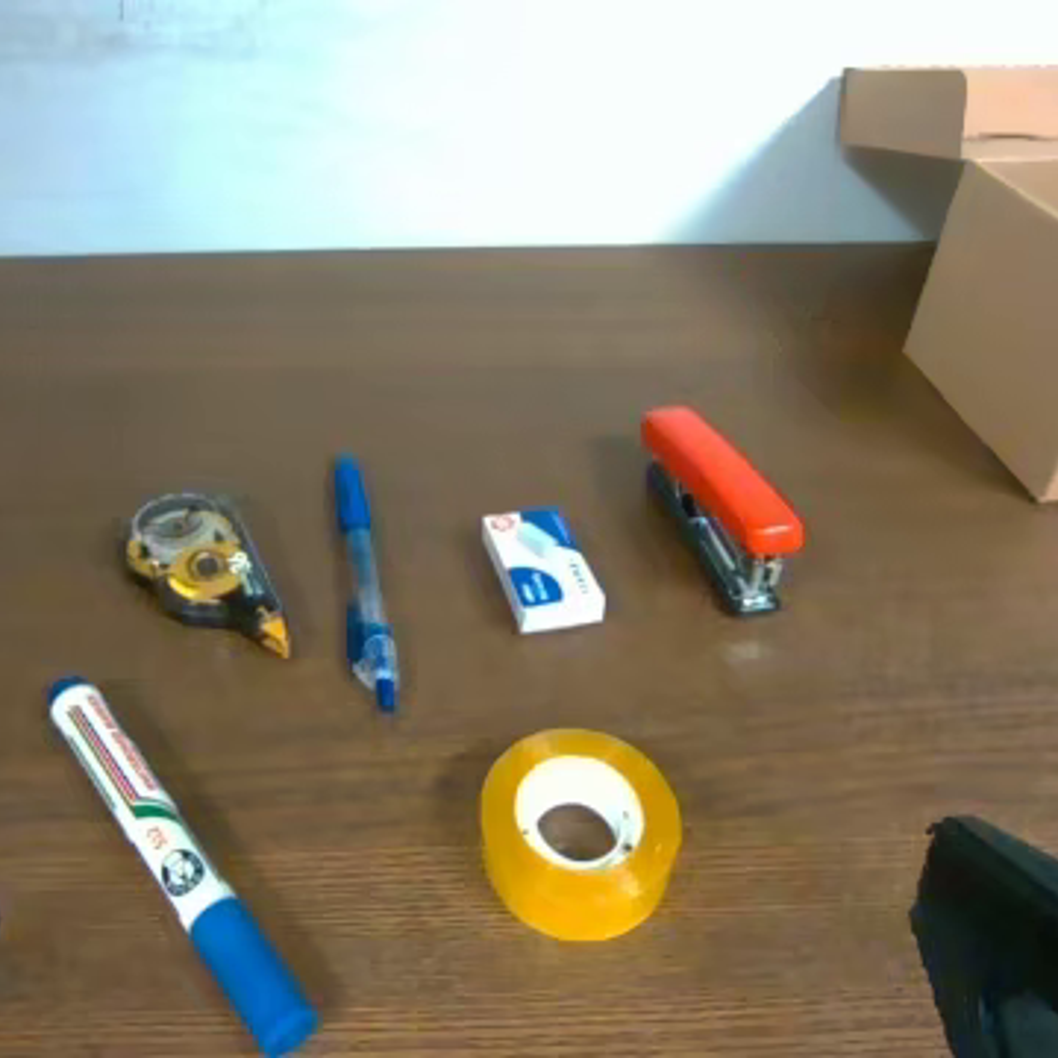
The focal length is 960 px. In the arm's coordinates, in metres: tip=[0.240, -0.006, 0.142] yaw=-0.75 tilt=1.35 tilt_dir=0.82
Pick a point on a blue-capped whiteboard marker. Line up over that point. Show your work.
Blue-capped whiteboard marker: pixel (218, 924)
Where the gripper would land: below the image
Error right in the image ~ -0.061 m
Error up in the image ~ 0.072 m
Image right, in the arm's axes = (cos(yaw), sin(yaw)) = (cos(-0.75), sin(-0.75)) = (0.732, -0.682)
Image up, in the arm's axes = (-sin(yaw), cos(yaw)) = (0.682, 0.732)
Move = error right * image right + error up * image up = -0.061 * (0.732, -0.682) + 0.072 * (0.682, 0.732) = (0.004, 0.094) m
Goal = tip + move = (0.240, -0.006) + (0.004, 0.094) = (0.244, 0.088) m
Distance to move = sqrt(0.004**2 + 0.094**2) = 0.094 m
Lined up already (within 0.02 m)? 0.094 >= 0.02, so no
